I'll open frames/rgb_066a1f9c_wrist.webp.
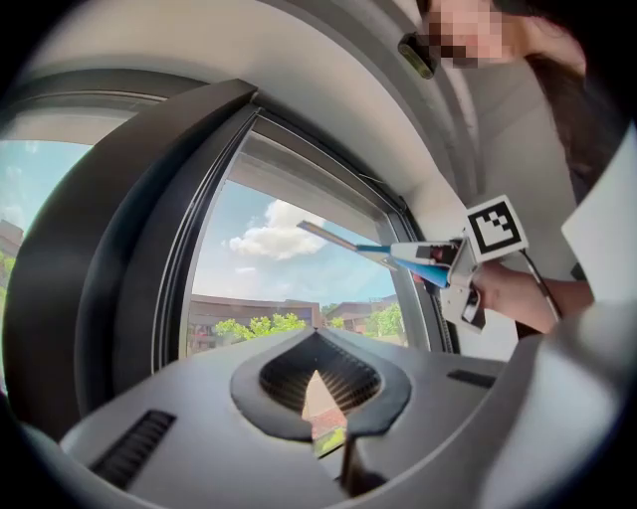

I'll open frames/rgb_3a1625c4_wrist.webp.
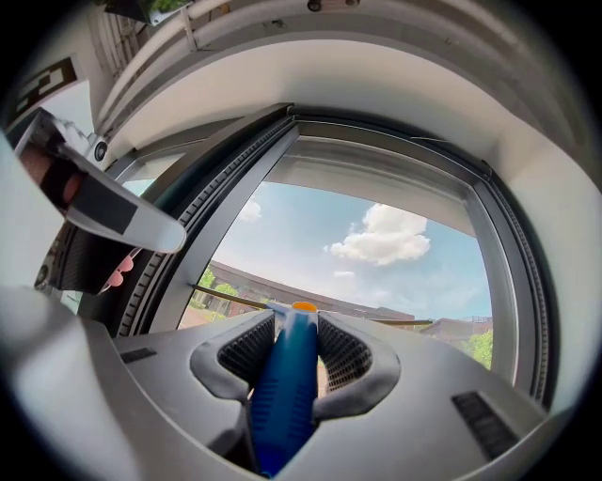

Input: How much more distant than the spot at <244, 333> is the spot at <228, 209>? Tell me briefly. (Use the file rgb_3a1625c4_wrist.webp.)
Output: Around 18.3 cm deeper.
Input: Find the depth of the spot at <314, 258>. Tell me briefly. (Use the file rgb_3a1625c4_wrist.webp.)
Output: The camera is 38.2 cm from the spot at <314, 258>.
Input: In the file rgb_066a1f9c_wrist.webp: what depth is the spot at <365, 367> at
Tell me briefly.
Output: 6.0 cm from the camera.
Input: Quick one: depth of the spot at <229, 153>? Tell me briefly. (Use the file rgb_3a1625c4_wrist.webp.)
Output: Depth: 24.8 cm.
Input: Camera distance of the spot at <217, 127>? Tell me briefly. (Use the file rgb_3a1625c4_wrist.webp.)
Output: About 54.4 cm.
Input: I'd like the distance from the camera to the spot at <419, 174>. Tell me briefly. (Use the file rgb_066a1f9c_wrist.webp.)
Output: Estimated at 63.8 cm.
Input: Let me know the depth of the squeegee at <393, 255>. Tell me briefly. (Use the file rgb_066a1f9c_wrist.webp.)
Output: The squeegee at <393, 255> sits about 24.0 cm away.
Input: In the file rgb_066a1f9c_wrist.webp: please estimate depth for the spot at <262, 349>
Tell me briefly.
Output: Its depth is about 7.3 cm.
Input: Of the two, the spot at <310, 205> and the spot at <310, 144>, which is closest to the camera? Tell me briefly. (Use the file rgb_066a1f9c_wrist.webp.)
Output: The spot at <310, 144> is nearer the lens.
